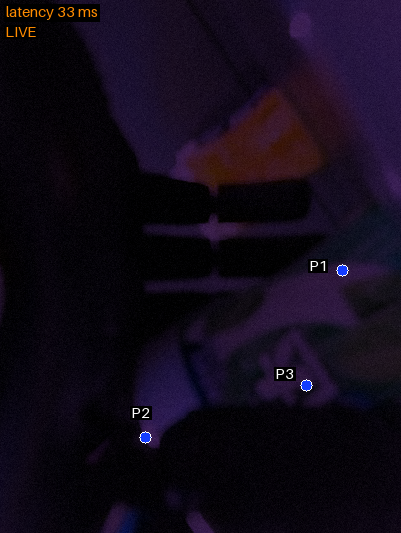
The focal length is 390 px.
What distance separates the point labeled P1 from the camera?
70 mm
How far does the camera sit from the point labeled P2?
76 mm
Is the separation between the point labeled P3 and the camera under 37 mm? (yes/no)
no
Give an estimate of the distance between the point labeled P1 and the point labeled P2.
49 mm
